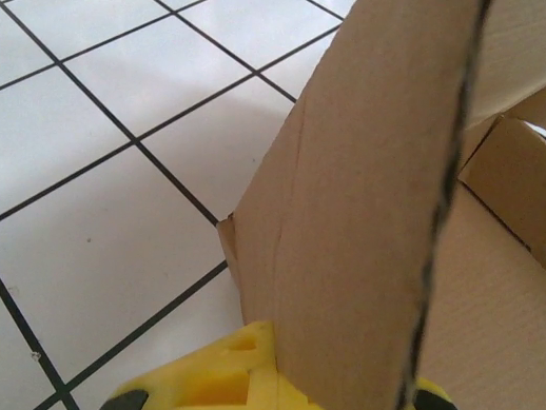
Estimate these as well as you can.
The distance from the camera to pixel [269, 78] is 291 mm.
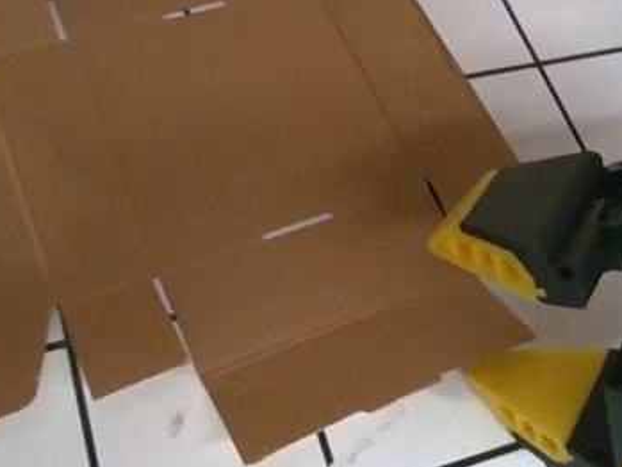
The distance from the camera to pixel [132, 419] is 306 mm.
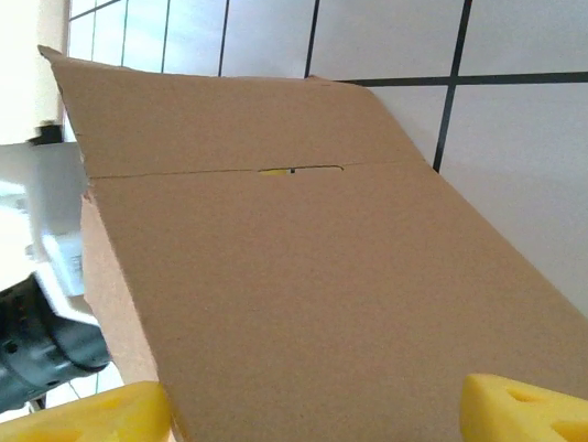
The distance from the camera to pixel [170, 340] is 96 mm.
